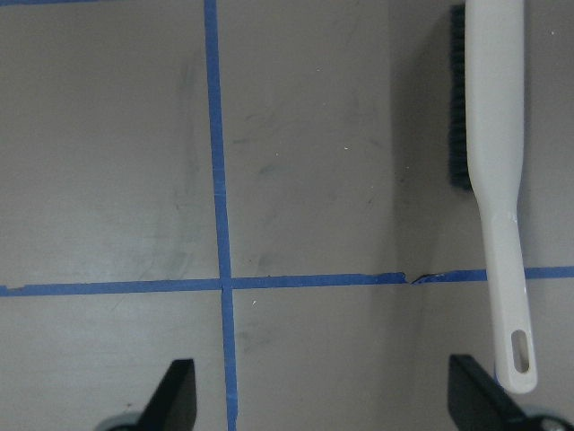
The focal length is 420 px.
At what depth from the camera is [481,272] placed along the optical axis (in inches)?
14.05

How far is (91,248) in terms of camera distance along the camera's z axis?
35.4 cm

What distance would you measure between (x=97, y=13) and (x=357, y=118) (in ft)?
0.733

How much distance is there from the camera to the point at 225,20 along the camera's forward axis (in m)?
0.329

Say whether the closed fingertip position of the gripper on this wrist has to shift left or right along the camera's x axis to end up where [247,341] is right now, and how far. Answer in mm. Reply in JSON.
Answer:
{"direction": "left", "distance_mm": 47}

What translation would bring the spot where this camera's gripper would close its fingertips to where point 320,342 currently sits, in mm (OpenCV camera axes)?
(16, 52, 205)

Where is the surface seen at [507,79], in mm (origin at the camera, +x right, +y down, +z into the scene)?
(149, -94, 283)

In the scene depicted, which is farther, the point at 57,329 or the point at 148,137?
the point at 57,329

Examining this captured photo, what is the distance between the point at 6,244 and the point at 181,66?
0.697ft

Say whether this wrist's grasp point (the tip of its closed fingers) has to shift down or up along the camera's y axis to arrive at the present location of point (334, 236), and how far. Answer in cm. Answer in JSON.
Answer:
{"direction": "up", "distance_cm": 4.1}

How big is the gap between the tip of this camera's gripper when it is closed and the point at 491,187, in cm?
20.0

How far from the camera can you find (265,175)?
1.135 ft

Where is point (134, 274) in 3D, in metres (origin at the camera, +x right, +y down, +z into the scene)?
(-0.132, 0.049, 0.357)

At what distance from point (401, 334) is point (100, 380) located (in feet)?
0.885

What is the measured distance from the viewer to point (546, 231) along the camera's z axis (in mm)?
352

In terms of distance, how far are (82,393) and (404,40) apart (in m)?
0.410

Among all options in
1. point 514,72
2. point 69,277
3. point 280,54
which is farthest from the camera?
point 69,277

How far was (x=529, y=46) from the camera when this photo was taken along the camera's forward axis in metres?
0.332

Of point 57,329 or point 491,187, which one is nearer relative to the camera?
point 491,187

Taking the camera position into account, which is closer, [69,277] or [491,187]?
[491,187]

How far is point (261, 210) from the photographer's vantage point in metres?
0.350

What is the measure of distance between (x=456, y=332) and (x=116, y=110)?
0.344 metres

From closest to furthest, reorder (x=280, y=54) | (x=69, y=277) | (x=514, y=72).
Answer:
(x=514, y=72), (x=280, y=54), (x=69, y=277)

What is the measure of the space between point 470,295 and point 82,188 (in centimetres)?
34.3

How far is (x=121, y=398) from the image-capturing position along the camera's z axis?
1.223 feet

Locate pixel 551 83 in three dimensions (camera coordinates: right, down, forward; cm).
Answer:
(21.3, -10.8, 33.5)

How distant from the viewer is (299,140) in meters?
0.342
